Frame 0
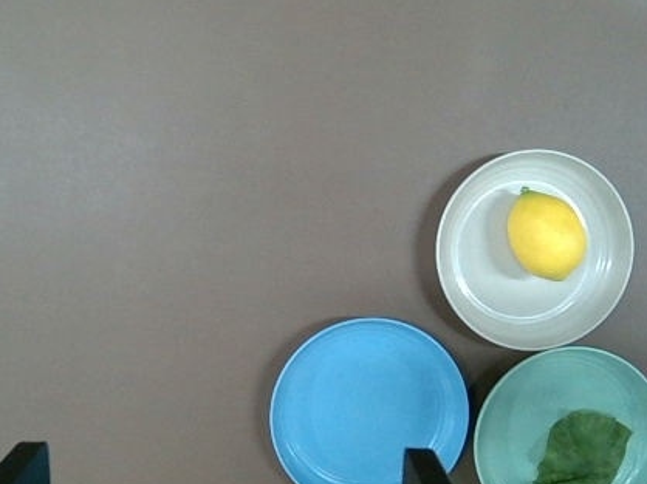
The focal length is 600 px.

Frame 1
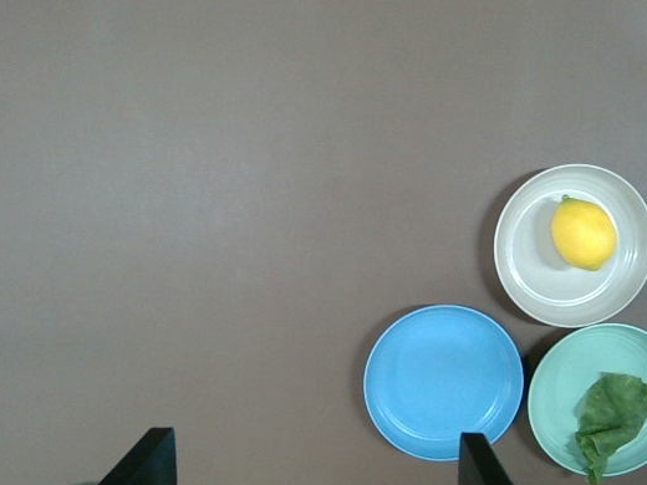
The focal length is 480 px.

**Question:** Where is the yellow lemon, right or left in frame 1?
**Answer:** Right.

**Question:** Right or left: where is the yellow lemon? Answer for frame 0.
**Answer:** Right.

